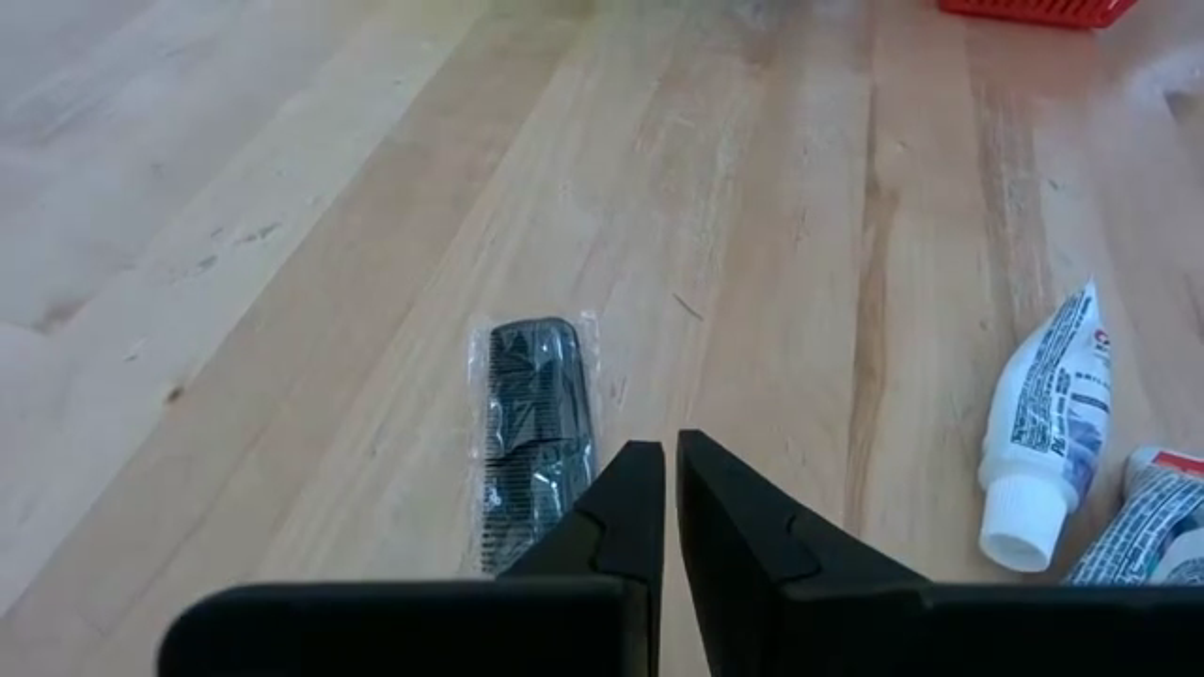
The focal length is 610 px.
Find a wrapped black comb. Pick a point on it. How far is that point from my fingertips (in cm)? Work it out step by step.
Where the fingertips would meet: at (663, 451), depth: about 11.0 cm
Wrapped black comb: at (537, 424), depth: about 17.4 cm
Forward = object depth - fingertip depth = 17.4 - 11.0 = 6.4 cm
Right of the fingertips: about -3.0 cm
Down from the fingertips: about 0.3 cm
Distance = sqrt(forward^2 + right^2 + down^2) = sqrt(6.4^2 + (-3.0)^2 + 0.3^2) = 7.1 cm
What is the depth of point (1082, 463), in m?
0.16
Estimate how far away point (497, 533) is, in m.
0.16
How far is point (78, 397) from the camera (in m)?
0.17
